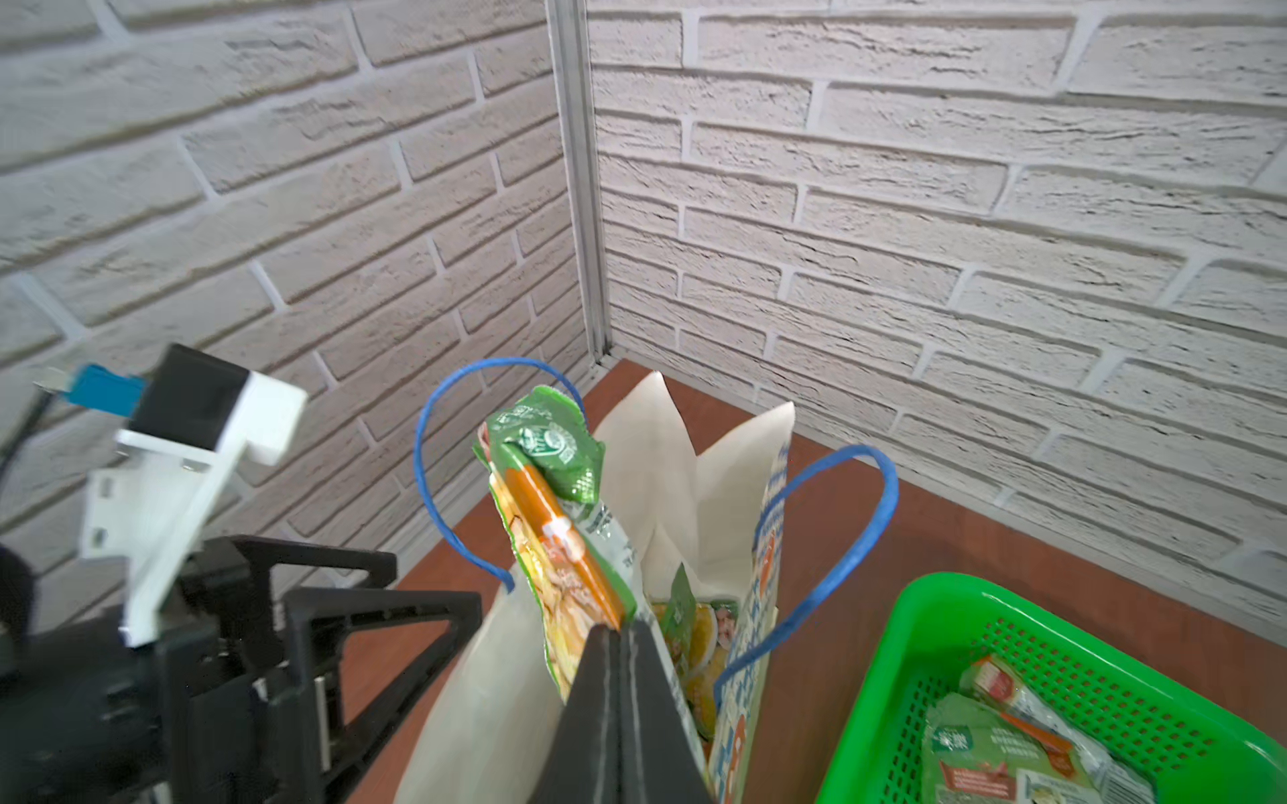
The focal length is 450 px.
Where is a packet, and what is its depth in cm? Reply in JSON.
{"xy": [989, 760], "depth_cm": 34.3}
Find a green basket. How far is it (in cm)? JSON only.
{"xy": [1150, 721], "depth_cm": 34.3}
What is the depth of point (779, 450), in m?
0.293
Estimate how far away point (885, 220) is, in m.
0.458
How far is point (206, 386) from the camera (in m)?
0.173
